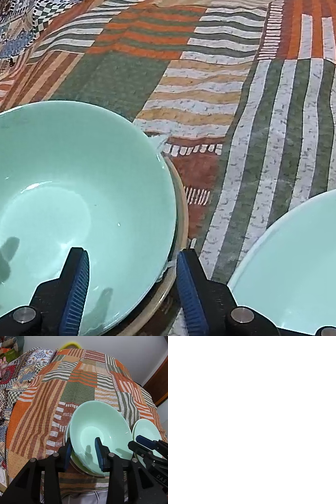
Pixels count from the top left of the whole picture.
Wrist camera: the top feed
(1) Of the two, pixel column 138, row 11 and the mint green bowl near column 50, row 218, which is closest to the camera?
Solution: The mint green bowl near column 50, row 218.
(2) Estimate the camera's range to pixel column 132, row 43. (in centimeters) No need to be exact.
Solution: 32 cm.
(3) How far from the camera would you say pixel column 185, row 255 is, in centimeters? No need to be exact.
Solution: 11 cm.
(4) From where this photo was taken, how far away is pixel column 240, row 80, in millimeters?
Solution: 243 mm.
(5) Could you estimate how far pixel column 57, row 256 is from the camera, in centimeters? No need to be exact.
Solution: 16 cm.
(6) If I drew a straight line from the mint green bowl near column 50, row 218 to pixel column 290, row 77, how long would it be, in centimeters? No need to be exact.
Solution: 21 cm.
